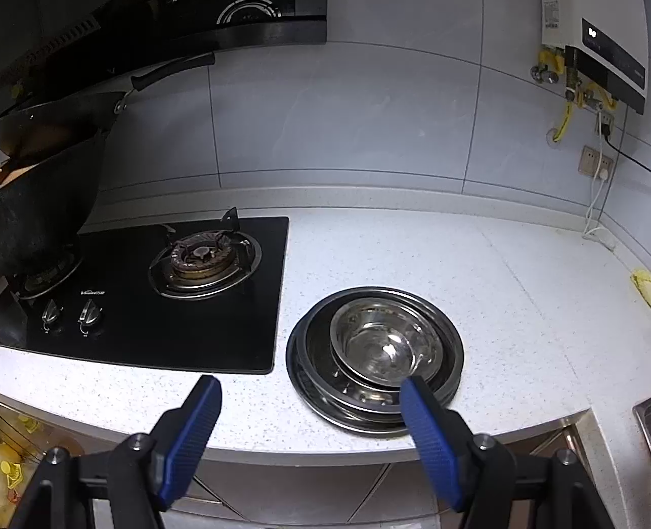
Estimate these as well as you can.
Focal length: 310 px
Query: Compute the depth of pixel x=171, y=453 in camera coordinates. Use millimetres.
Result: 62 mm
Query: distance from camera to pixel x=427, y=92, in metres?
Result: 0.553 m
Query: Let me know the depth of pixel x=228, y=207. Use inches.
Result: 26.5 in
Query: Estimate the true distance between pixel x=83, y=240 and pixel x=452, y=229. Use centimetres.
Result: 85.0 cm
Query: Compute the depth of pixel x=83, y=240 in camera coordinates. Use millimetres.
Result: 567 mm
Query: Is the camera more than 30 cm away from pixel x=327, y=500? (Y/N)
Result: Y
